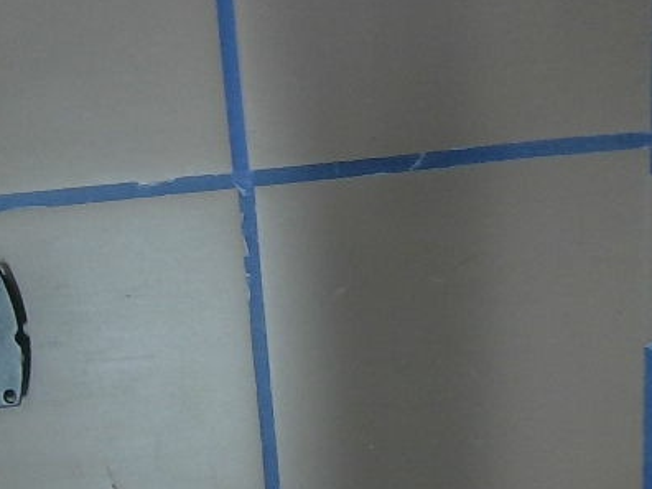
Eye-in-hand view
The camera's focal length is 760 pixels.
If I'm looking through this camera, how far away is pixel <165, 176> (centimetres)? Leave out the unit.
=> 45.2
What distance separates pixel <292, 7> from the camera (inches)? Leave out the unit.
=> 17.4
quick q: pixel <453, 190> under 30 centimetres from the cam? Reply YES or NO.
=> NO.
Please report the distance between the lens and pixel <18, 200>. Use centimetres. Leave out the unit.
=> 45.0
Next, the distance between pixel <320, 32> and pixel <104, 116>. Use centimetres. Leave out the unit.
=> 13.4
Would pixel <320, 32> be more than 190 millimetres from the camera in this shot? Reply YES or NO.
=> YES.
